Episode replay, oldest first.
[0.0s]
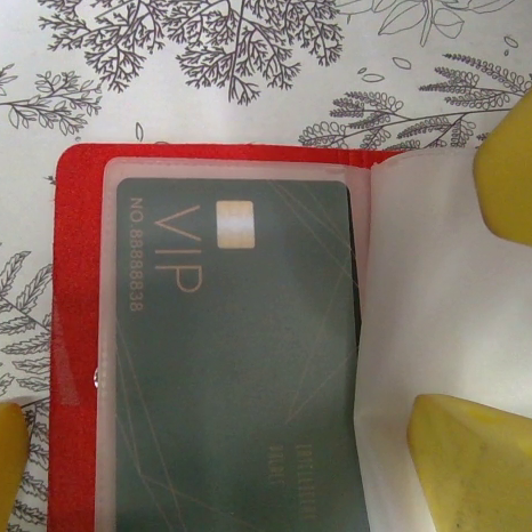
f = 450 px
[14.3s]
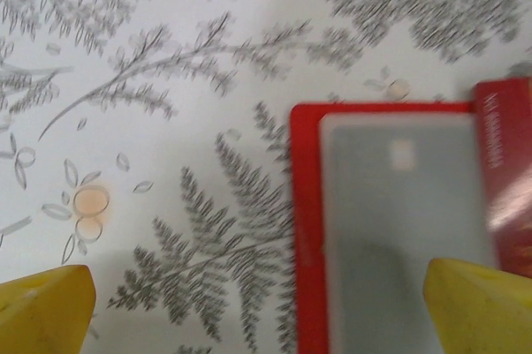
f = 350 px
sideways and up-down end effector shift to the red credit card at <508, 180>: 9 cm to the right, 1 cm up.
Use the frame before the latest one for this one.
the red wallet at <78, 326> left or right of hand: Left.
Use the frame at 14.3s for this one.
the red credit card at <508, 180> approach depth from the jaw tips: 4 cm.
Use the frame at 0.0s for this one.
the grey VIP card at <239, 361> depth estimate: 9 cm.
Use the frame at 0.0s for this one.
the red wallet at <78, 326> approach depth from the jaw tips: 1 cm.
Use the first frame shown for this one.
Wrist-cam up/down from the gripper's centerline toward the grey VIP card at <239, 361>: Up.
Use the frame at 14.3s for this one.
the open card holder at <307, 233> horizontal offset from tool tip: 2 cm to the right.
